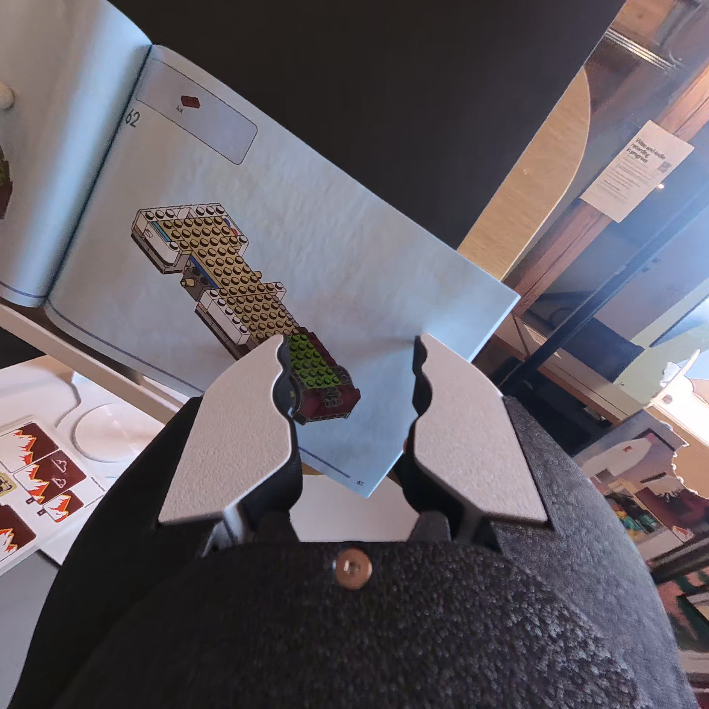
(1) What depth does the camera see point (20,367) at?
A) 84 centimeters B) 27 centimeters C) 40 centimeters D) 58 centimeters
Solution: B) 27 centimeters
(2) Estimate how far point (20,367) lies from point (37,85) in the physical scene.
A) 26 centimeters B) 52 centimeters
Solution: A) 26 centimeters
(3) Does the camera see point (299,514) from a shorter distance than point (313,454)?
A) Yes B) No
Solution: B) No
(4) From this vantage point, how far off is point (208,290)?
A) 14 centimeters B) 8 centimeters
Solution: A) 14 centimeters
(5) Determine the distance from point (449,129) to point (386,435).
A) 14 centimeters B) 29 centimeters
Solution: A) 14 centimeters
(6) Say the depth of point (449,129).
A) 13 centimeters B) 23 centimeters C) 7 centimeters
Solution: A) 13 centimeters
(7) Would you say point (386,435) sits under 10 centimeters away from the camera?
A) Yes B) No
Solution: B) No
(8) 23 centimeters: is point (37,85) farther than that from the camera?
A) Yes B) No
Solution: B) No
